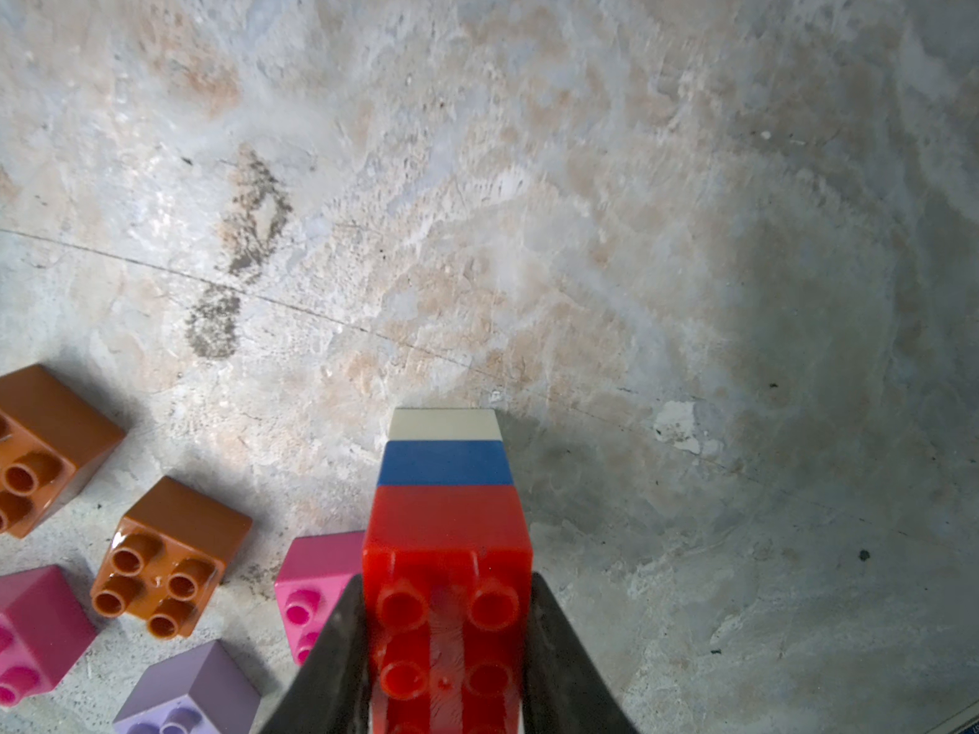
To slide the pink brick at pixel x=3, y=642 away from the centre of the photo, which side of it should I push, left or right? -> right
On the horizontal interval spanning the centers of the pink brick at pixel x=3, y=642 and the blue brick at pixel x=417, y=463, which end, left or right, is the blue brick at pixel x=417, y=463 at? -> right
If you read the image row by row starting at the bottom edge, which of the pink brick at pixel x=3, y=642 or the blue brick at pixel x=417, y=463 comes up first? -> the pink brick
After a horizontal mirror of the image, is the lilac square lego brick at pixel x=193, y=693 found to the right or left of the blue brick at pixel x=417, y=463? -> right
